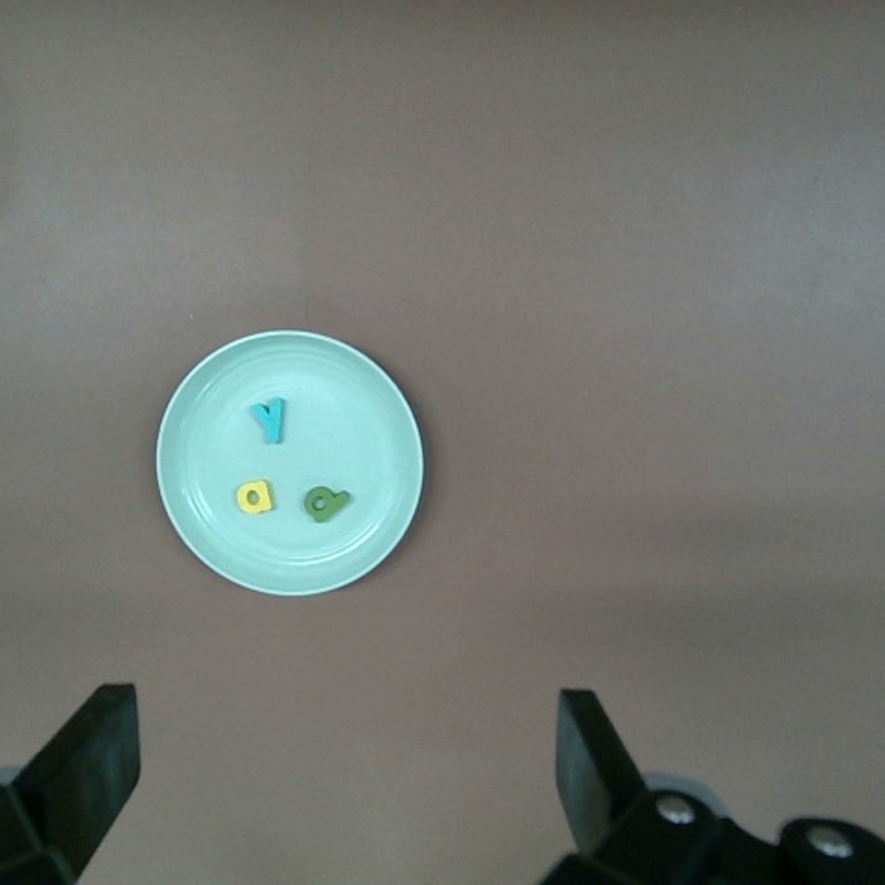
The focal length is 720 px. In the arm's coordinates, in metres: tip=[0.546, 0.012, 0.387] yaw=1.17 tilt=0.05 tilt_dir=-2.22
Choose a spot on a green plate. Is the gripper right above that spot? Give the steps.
Green plate: at (369, 526)
Spot straight below the gripper: (404, 472)
Gap right in the image: about -0.027 m
Gap up in the image: about -0.042 m
Image right, in the arm's axes = (cos(yaw), sin(yaw)) = (cos(1.17), sin(1.17)) = (0.390, 0.921)
Image up, in the arm's axes = (-sin(yaw), cos(yaw)) = (-0.921, 0.390)
Move = gap right * image right + gap up * image up = -0.027 * (0.390, 0.921) + (-0.042) * (-0.921, 0.390) = (0.028, -0.041) m
Target = tip + move = (0.546, 0.012) + (0.028, -0.041) = (0.574, -0.029) m
Length of the move = sqrt(0.028^2 + (-0.041)^2) = 0.050 m
Lined up (within 0.02 m)? 0.050 >= 0.02, so no
